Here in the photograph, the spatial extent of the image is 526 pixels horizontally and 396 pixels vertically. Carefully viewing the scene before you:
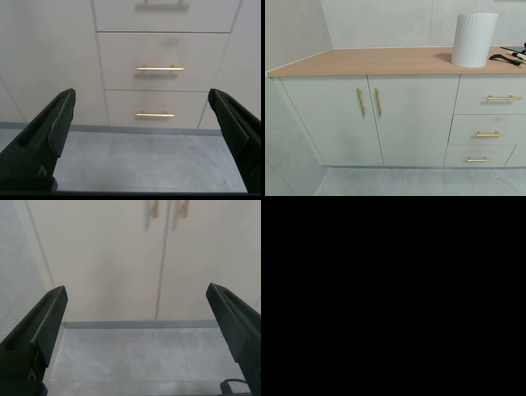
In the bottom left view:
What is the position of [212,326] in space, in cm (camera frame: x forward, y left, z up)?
(91.8, -39.2, -13.7)

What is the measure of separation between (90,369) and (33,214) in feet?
1.874

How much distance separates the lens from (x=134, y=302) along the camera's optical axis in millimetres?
737

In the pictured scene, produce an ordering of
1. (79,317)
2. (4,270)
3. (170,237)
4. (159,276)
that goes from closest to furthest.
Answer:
(4,270) < (170,237) < (159,276) < (79,317)

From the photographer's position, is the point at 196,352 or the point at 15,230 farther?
the point at 196,352

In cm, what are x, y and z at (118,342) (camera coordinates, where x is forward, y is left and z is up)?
(83.7, 5.3, -19.8)

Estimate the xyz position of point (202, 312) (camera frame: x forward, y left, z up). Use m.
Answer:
(0.796, -0.298, -0.060)

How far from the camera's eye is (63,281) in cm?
65.9

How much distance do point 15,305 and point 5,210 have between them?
0.247 m

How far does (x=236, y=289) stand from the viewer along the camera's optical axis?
0.729 metres

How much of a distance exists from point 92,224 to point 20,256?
0.228 meters

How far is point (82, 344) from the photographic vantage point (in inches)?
32.00

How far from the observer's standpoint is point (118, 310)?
757mm

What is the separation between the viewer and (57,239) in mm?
561

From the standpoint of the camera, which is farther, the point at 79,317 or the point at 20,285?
the point at 79,317

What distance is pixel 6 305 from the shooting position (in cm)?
47.3

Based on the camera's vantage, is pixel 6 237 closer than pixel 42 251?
Yes

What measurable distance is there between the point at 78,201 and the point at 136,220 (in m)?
0.163

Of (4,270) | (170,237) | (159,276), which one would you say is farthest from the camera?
(159,276)

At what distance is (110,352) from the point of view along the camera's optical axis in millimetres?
797

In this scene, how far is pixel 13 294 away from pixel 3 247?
124 millimetres

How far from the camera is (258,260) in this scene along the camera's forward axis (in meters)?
0.652

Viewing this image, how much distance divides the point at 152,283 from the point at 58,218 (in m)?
0.368
